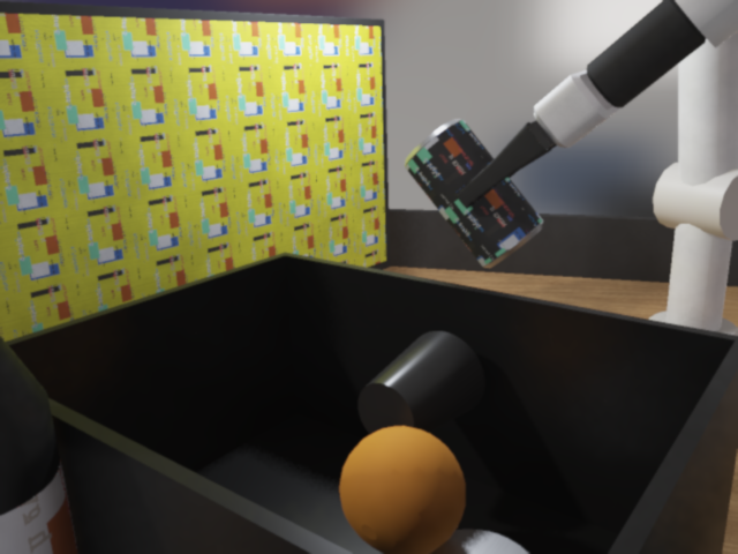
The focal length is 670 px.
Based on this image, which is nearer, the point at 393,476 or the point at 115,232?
the point at 393,476

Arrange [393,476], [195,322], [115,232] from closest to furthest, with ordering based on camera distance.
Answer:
[393,476] < [195,322] < [115,232]

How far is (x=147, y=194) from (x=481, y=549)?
427 millimetres

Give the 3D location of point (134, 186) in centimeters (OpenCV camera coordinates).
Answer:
(-21.7, -8.4, 61.8)

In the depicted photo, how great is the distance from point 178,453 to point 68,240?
20.7cm

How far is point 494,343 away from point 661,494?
0.25 meters

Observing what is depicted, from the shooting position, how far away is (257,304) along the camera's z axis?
0.61m

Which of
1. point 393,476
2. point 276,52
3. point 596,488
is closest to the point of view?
point 393,476

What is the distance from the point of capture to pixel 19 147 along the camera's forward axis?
1.765ft

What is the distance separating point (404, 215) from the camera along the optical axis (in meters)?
1.16

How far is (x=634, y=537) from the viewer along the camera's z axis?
9.54 inches

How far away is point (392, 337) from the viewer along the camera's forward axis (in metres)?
0.58

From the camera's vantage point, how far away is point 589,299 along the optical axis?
3.255ft

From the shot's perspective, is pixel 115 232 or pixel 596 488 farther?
pixel 115 232

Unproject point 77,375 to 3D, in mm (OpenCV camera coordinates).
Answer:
(-210, 71, 482)

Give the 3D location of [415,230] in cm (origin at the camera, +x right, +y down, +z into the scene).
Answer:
(8.1, -8.1, 115.9)

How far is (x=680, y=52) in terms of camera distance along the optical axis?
476 mm

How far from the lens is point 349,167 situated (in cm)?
82.5

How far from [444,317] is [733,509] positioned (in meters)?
0.27

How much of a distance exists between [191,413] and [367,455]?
22.1 centimetres

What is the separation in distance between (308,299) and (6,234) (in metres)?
0.26

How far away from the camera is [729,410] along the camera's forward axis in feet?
1.21
